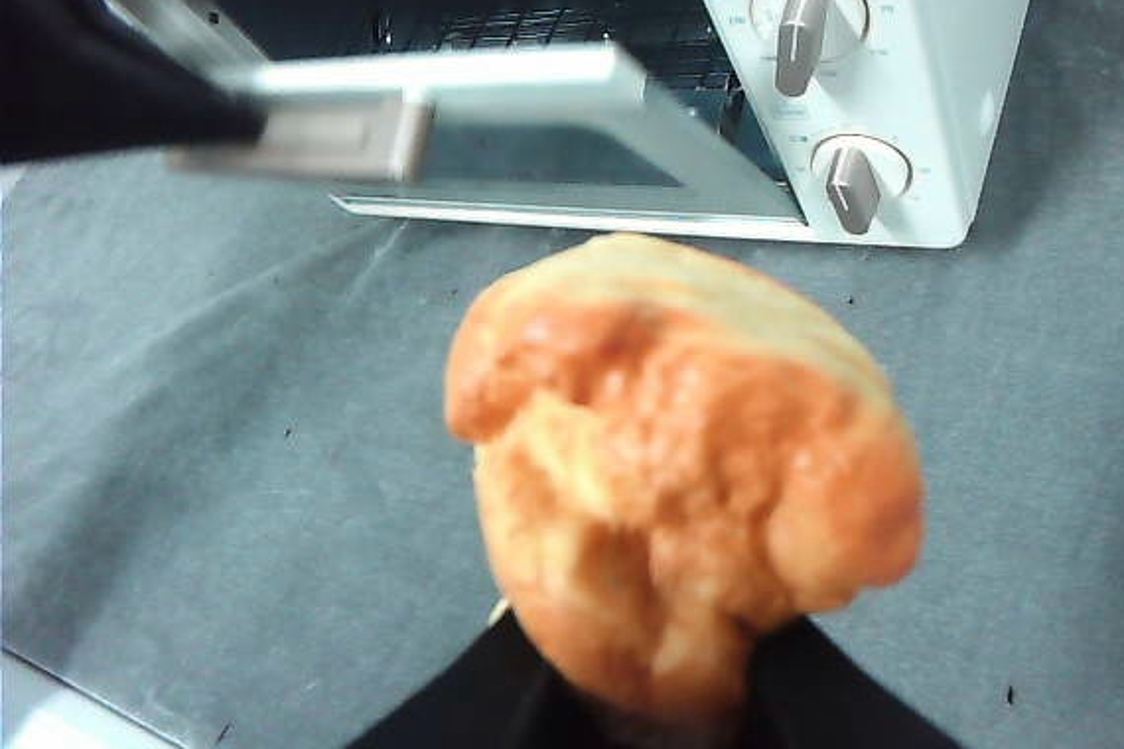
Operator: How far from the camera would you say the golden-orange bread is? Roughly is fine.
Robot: Seen from the camera, the golden-orange bread lies at a depth of 79 mm.
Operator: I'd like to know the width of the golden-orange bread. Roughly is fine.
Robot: From the image, the width of the golden-orange bread is estimated at 46 mm.
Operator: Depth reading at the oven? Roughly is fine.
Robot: Along the camera's viewing axis, the oven is 277 mm out.
